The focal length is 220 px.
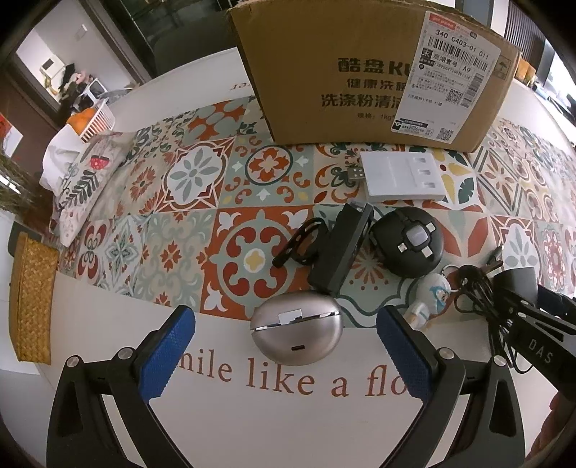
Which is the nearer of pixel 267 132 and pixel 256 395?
pixel 256 395

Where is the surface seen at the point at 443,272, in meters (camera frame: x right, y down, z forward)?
(0.130, 0.023, 0.148)

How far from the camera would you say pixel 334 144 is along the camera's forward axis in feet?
0.681

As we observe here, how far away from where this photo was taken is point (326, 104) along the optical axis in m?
0.155

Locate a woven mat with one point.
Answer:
(31, 299)

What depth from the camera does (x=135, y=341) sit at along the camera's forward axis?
0.594ft

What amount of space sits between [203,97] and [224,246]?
11.39 inches

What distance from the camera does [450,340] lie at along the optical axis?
129 mm

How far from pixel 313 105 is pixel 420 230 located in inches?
5.13

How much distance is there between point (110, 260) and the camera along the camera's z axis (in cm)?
22.4

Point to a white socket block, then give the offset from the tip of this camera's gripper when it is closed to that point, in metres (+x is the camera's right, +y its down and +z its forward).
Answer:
(403, 176), offset (0.102, -0.093, 0.034)

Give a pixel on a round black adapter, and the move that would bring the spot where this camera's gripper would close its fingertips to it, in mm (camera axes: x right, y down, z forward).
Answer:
(409, 241), offset (86, -37, 6)

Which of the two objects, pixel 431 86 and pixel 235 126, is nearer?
pixel 431 86

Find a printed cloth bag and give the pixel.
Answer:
(83,180)

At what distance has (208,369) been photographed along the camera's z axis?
16.0cm

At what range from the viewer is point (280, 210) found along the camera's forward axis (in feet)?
0.638

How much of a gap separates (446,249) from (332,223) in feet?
0.345

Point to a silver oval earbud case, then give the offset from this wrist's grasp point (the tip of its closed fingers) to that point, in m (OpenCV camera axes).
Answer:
(296, 329), offset (0.007, 0.018, 0.001)

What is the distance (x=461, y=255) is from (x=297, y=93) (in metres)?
0.193

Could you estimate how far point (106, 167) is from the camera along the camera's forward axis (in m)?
0.260

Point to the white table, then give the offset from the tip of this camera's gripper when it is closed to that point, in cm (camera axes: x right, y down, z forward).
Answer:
(288, 414), offset (0.3, 9.9, 0.6)

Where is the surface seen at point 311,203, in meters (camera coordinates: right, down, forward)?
(0.023, -0.036, 0.190)
